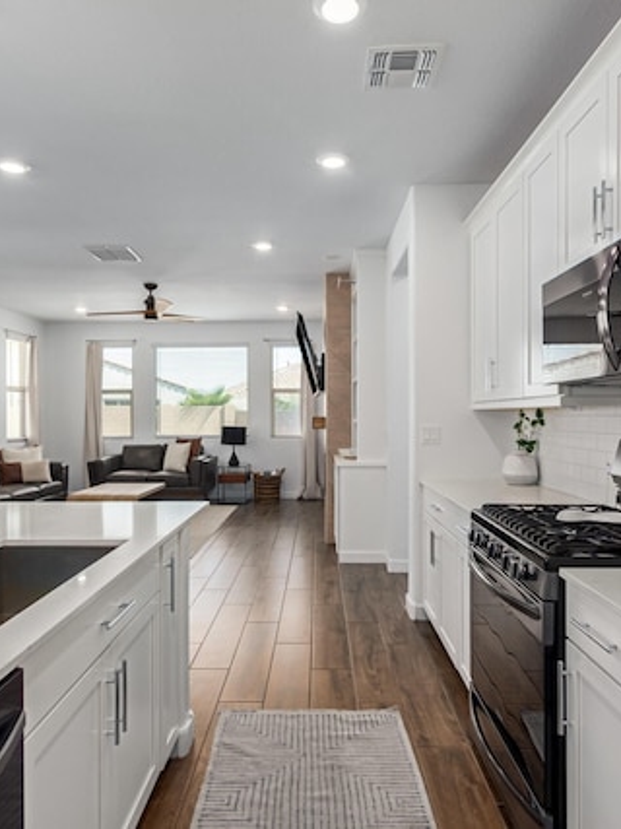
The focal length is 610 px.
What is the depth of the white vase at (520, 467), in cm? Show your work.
Endpoints: (501, 467), (538, 467)
Real span ~ 20.3 cm
Span in the image = 538 - 501 = 37 px
Distance = focal length * real span / span in the image = 610 * 20.3 / 37 = 334.7 cm
